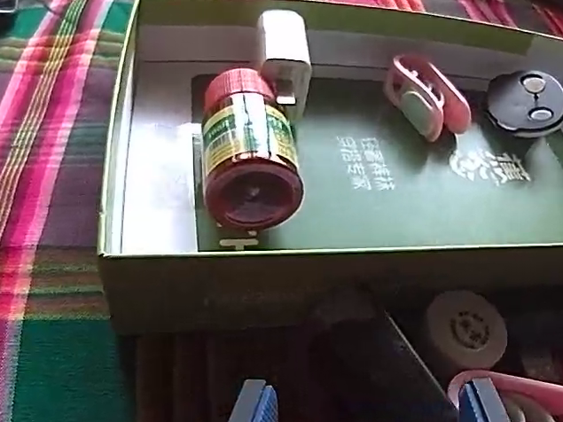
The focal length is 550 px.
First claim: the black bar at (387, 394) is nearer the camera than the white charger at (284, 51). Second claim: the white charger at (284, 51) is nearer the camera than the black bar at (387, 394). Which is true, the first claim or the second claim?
The first claim.
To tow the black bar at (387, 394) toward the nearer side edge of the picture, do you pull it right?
Yes.
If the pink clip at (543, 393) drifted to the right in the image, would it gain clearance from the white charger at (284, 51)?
Yes.
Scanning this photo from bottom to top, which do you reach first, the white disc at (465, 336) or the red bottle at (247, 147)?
The white disc.
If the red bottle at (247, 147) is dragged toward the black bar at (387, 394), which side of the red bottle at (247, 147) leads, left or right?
Right.
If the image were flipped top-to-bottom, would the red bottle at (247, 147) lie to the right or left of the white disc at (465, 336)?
Left.
